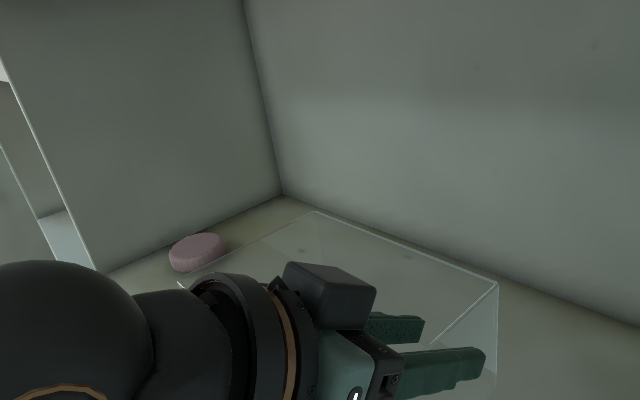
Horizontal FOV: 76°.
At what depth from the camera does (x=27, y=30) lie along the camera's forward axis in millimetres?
518

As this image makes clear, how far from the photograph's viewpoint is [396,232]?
24.06 inches

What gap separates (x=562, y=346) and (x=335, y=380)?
1.072ft

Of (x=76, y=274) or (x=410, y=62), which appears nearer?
(x=76, y=274)

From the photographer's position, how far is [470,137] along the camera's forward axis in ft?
1.493

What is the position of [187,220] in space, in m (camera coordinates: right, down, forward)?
(-0.229, 0.035, 0.712)

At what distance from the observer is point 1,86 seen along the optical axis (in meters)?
0.828

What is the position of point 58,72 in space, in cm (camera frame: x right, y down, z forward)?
(-34.7, -16.9, 54.8)

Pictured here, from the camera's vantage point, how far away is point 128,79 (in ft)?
1.980

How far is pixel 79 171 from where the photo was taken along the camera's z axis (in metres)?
0.590

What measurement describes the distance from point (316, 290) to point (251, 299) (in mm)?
35

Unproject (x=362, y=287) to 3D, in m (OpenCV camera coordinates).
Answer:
(0.020, 0.040, 0.189)

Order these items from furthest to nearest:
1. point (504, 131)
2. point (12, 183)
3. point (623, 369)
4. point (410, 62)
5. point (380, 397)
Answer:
point (12, 183), point (410, 62), point (504, 131), point (623, 369), point (380, 397)

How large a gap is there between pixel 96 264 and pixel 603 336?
658mm

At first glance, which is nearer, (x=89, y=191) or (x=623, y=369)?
(x=623, y=369)

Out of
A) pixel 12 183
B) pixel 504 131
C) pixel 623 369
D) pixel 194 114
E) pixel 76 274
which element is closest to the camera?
pixel 76 274

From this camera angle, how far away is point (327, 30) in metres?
0.562

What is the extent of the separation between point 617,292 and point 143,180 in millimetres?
630

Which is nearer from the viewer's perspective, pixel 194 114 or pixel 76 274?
pixel 76 274

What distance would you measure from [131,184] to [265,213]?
0.231 metres

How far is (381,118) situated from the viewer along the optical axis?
1.795ft

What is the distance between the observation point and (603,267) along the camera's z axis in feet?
1.303

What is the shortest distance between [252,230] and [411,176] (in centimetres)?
29.6
